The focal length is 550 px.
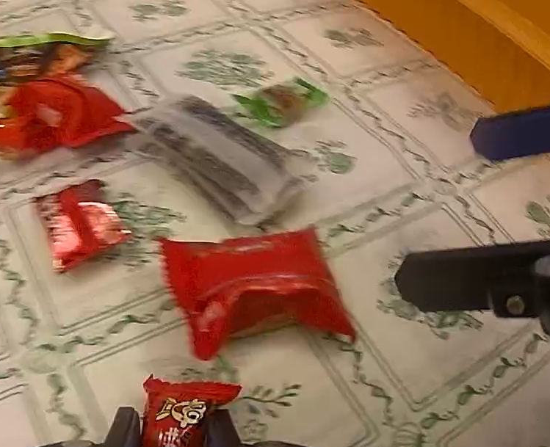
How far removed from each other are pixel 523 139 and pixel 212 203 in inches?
5.22

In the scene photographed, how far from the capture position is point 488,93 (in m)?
0.33

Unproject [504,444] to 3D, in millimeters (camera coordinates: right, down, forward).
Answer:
(90, 79, 183)

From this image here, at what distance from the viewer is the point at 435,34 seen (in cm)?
34.2

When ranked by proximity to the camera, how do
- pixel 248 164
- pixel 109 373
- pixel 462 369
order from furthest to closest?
pixel 248 164 > pixel 462 369 > pixel 109 373

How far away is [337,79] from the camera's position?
0.32 metres

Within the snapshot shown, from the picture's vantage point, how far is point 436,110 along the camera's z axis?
315 mm

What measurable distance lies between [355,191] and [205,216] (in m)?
0.07

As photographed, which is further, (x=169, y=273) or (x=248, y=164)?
(x=248, y=164)

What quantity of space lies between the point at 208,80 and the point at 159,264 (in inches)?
5.20

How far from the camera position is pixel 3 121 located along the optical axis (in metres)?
0.23

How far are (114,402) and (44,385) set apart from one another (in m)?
0.03

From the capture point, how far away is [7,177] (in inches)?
9.34

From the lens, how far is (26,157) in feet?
0.81

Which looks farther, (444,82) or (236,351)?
(444,82)

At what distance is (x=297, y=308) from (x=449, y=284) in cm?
5.7

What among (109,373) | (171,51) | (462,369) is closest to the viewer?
(109,373)

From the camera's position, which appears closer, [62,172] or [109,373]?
[109,373]

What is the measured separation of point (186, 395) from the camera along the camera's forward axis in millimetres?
150

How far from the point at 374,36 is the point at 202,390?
0.961ft

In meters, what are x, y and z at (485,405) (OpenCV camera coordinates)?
(0.084, 0.067, 0.193)

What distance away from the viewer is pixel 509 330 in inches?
8.57

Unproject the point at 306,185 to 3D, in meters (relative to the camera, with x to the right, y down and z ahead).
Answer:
(0.015, -0.018, 0.256)
